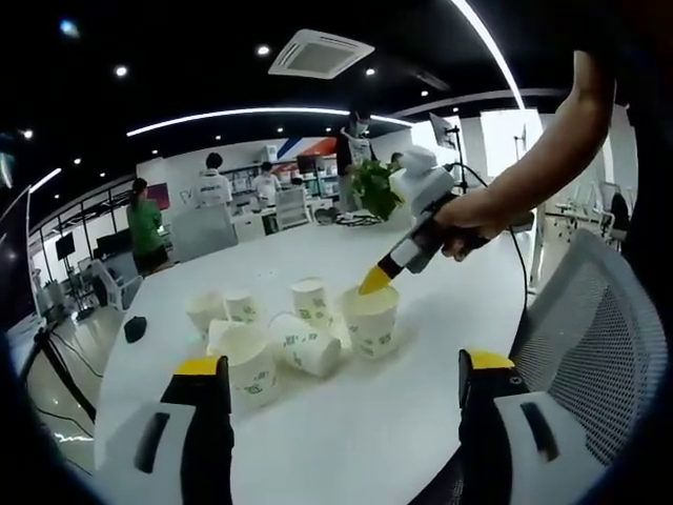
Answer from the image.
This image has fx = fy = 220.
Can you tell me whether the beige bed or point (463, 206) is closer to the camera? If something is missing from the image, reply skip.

skip

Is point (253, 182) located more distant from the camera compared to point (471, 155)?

no

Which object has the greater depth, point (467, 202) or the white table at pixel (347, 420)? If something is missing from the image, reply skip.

point (467, 202)

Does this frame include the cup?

yes

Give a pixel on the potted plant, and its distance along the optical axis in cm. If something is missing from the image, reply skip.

(376, 189), 82.8cm

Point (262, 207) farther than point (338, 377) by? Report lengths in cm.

350.3cm

